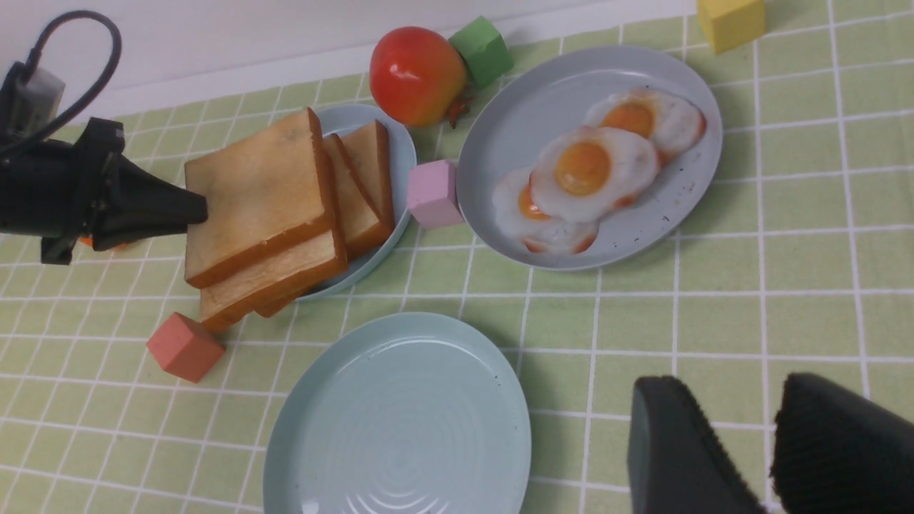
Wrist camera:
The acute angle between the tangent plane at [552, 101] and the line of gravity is 86°.
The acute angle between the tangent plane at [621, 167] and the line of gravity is 80°.
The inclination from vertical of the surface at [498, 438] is 83°.
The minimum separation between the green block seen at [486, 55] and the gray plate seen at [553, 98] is 3.4 cm.
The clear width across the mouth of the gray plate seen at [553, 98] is 17.2 cm.
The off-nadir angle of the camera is 37°.
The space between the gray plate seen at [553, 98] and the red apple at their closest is 2.0 cm.
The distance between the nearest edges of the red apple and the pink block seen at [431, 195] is 4.5 cm.
